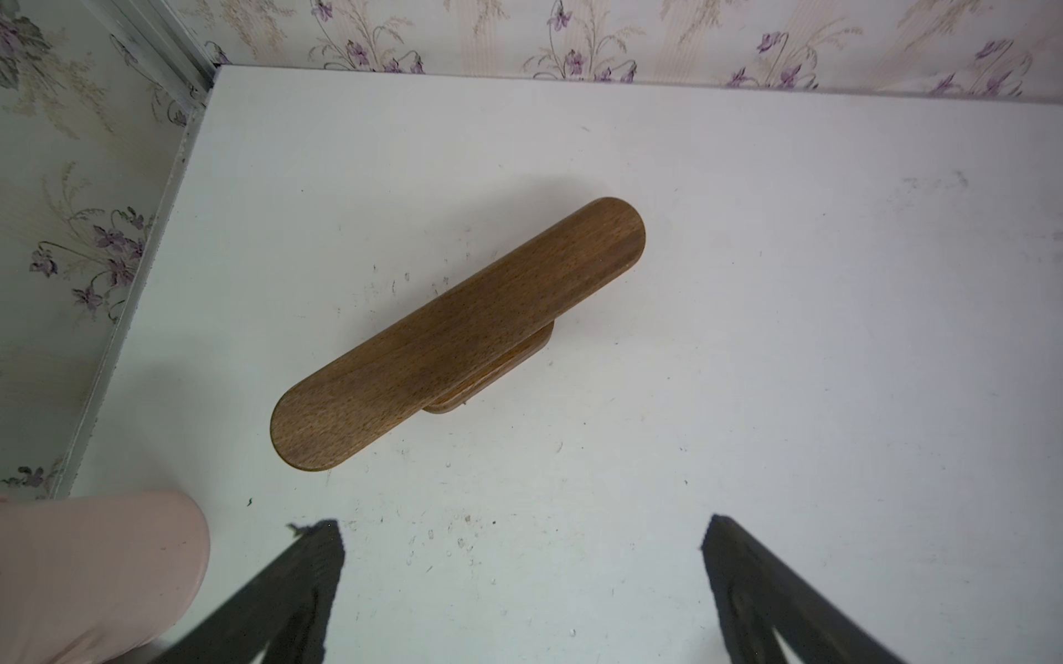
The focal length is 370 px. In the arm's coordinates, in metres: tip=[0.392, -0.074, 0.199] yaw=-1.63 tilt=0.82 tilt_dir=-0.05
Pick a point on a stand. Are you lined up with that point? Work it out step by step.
Stand: pixel (455, 333)
Spot straight below the gripper: (526, 496)
Offset right in the image: about -0.042 m
Offset up in the image: about 0.088 m
Image right, in the arm's axes = (cos(yaw), sin(yaw)) = (cos(-1.63), sin(-1.63)) = (-0.059, -0.998)
Image up, in the arm's axes = (-sin(yaw), cos(yaw)) = (0.998, -0.059)
Move = offset right * image right + offset up * image up = -0.042 * (-0.059, -0.998) + 0.088 * (0.998, -0.059) = (0.090, 0.037) m
Goal = tip + move = (0.392, -0.074) + (0.090, 0.037) = (0.482, -0.037) m
Distance to move = sqrt(0.090^2 + 0.037^2) = 0.097 m
Lined up (within 0.02 m)? 0.097 >= 0.02, so no
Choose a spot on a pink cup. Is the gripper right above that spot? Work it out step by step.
Pink cup: pixel (87, 574)
Spot straight below the gripper: (526, 496)
Offset right in the image: about -0.232 m
Offset up in the image: about -0.033 m
Image right, in the arm's axes = (cos(yaw), sin(yaw)) = (cos(-1.63), sin(-1.63)) = (-0.059, -0.998)
Image up, in the arm's axes = (-sin(yaw), cos(yaw)) = (0.998, -0.059)
Move = offset right * image right + offset up * image up = -0.232 * (-0.059, -0.998) + (-0.033) * (0.998, -0.059) = (-0.019, 0.233) m
Goal = tip + move = (0.392, -0.074) + (-0.019, 0.233) = (0.373, 0.159) m
Distance to move = sqrt((-0.019)^2 + 0.233^2) = 0.234 m
Lined up (within 0.02 m)? 0.234 >= 0.02, so no
